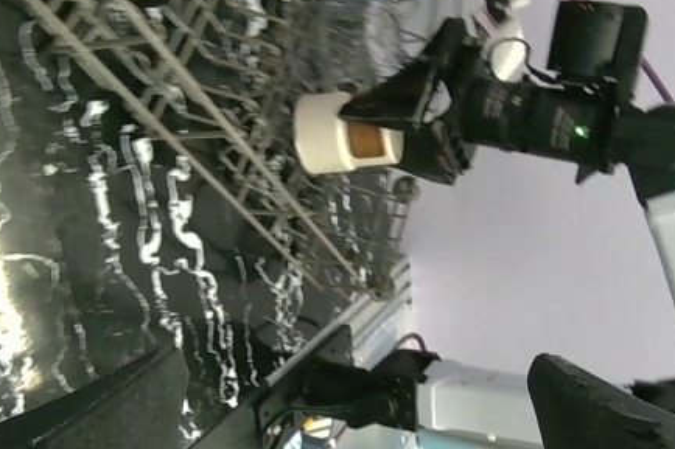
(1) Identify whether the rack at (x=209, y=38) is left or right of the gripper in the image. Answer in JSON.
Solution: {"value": "left"}
